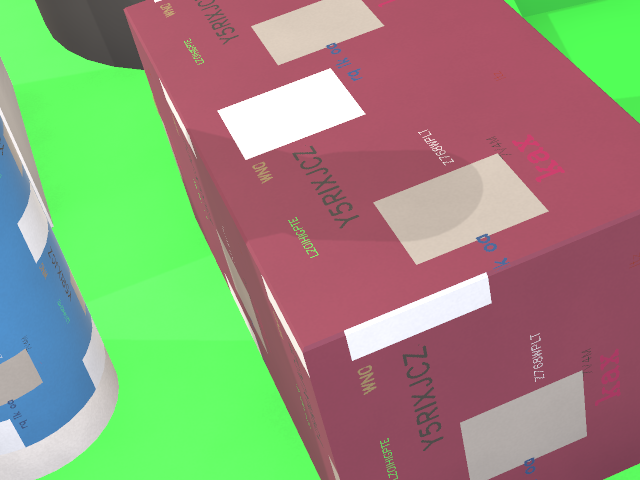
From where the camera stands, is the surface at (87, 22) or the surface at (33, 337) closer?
That's the surface at (33, 337).
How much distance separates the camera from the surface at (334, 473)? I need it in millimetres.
The depth is 300 mm.
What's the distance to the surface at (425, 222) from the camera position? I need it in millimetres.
Approximately 285 mm.
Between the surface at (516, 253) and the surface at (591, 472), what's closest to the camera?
That would be the surface at (516, 253).
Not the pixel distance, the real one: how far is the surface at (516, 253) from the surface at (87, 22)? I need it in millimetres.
Best guess: 326 mm.
